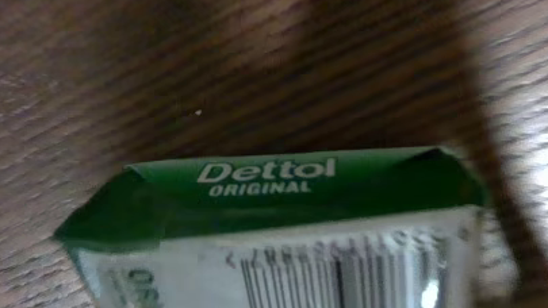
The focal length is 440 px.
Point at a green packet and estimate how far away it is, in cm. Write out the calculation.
Position in the image: (278, 268)
Edges: (90, 290), (469, 288)
Size in pixels = √((469 − 90)² + (290 − 288)²) = 379 px
Real size ≈ 4.8 cm
Depth = focal length × real size ÷ size in pixels = 440 × 4.8 ÷ 379 = 5.6 cm
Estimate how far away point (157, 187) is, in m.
0.063
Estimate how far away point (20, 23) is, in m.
0.066
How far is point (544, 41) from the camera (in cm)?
7.0
